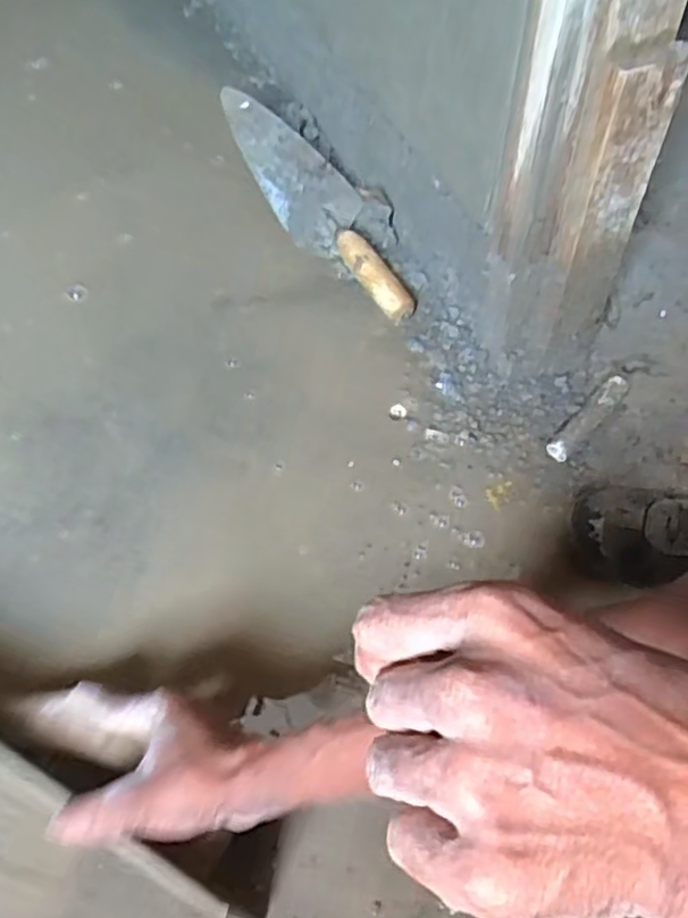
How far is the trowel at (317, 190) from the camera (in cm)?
86.5
